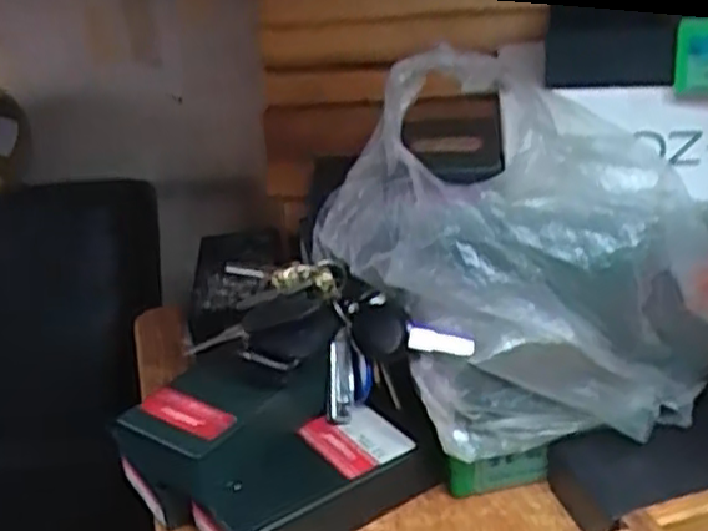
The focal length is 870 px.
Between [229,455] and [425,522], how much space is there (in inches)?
4.19

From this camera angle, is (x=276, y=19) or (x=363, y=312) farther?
(x=276, y=19)

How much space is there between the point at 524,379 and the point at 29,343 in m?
0.481

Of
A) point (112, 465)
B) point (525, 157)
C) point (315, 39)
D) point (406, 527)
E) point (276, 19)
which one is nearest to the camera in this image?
point (525, 157)

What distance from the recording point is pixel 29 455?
0.792 m

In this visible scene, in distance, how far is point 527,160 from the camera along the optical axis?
39.7 centimetres

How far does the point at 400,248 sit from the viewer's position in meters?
0.428

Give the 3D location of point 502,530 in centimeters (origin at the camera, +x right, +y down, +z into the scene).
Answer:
(7.4, 13.2, 43.6)

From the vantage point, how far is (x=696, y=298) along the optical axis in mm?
411

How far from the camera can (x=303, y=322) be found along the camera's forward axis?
0.434 meters

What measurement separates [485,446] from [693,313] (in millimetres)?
116

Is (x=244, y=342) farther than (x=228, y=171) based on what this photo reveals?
No

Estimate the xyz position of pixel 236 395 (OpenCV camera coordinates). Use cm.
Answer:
(-6.1, 6.7, 44.3)

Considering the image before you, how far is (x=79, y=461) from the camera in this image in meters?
0.801

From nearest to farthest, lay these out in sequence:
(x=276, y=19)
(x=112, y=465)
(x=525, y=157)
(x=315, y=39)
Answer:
(x=525, y=157) < (x=276, y=19) < (x=315, y=39) < (x=112, y=465)

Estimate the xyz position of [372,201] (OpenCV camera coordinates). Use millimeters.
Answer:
(9, -32, 439)

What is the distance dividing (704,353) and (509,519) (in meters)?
0.127

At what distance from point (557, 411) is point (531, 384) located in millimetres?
23

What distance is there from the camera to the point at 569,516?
1.464ft

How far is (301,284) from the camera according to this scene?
17.75 inches

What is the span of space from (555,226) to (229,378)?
182 mm

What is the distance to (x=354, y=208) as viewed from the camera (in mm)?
446

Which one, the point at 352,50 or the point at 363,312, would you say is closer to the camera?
the point at 363,312
